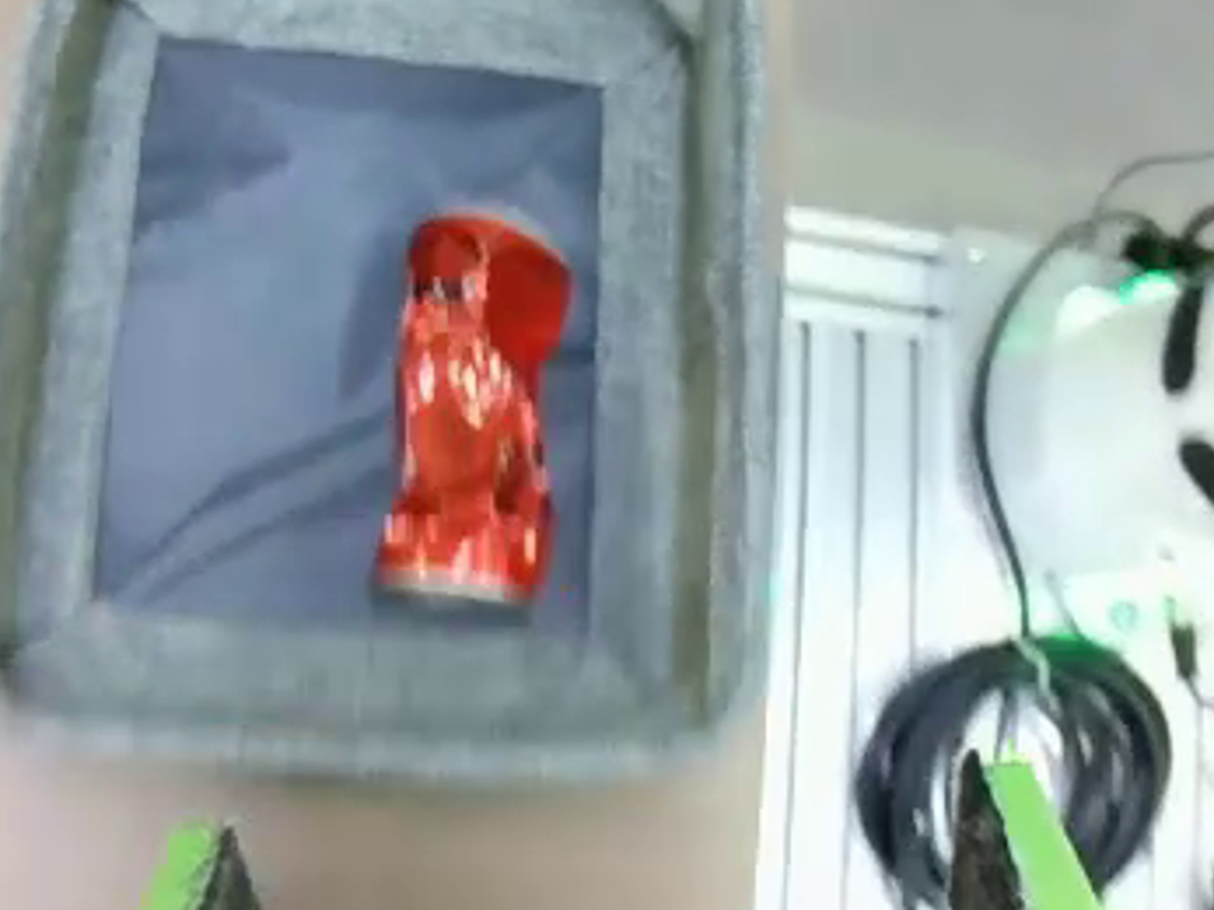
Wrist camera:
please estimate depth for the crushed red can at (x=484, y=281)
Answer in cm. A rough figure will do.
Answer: 39
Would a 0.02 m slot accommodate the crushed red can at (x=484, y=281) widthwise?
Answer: No.
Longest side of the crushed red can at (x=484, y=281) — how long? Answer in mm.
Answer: 119
